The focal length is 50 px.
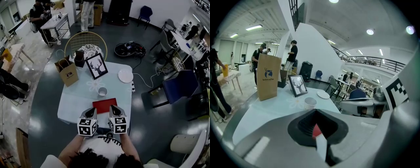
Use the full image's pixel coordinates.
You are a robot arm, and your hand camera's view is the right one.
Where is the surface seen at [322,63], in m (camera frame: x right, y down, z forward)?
(0.485, -1.392, 3.167)

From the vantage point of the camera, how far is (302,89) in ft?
1.49

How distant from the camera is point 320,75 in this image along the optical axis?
3.33 meters

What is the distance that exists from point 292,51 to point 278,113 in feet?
6.48

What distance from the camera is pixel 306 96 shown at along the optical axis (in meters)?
0.44

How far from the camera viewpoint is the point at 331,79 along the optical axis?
1799mm

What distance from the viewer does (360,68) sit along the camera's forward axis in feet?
10.34

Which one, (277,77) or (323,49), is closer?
(277,77)

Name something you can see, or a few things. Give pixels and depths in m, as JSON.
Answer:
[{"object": "cup", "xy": [310, 102], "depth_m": 0.292}, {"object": "tray", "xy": [323, 94], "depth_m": 0.542}]

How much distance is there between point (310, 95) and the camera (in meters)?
0.48

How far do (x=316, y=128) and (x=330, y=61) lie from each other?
372.6 centimetres

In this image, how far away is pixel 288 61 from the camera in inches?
65.24

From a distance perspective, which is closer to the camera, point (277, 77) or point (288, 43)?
point (277, 77)

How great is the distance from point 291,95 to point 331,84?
1635 mm

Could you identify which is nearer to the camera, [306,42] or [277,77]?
[277,77]

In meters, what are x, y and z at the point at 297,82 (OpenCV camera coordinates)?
(-0.166, -0.018, 0.448)

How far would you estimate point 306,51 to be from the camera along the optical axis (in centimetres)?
262.8

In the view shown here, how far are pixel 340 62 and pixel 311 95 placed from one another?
13.244 feet
